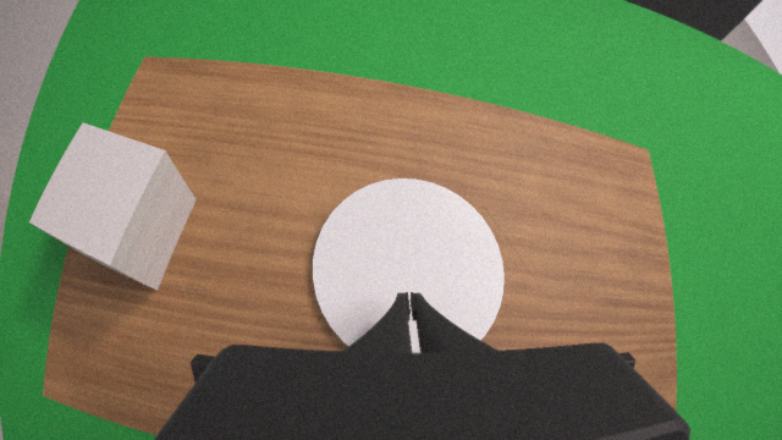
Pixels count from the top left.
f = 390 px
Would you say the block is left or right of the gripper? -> Left
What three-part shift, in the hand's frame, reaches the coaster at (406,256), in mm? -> 0 millimeters to the left, 11 millimeters up, 26 millimeters forward
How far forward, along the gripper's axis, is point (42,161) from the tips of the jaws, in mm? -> 18 millimeters
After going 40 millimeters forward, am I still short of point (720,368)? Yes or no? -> No
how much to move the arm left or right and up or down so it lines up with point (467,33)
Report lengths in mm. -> 50 millimeters to the right, 152 millimeters up
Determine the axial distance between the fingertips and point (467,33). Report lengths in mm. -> 129 millimeters
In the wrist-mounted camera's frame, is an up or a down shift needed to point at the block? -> Up
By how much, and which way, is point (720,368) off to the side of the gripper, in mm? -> 248 millimeters to the right
